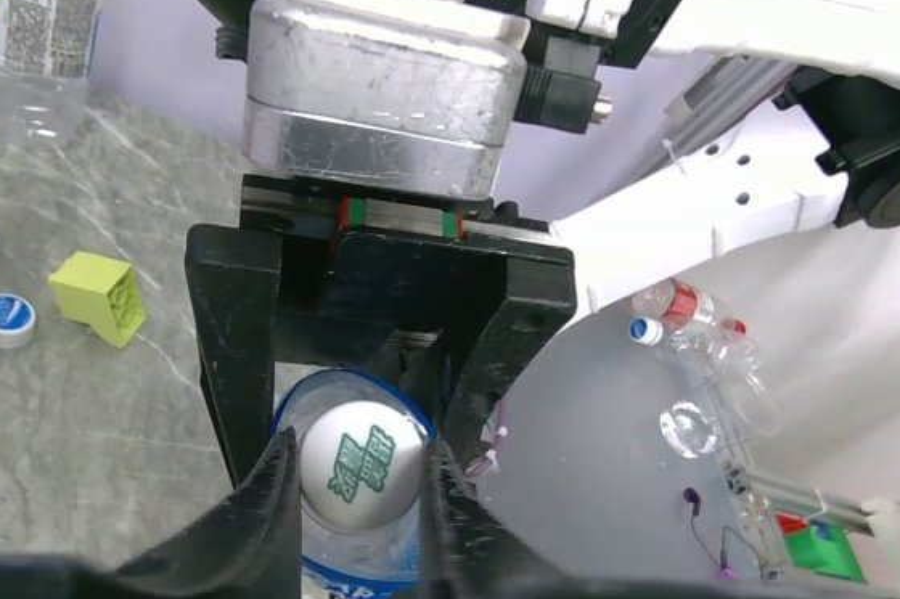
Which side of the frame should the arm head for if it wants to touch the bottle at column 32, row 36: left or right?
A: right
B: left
B
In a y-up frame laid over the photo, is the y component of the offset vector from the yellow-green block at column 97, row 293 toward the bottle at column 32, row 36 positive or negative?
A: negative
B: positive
B
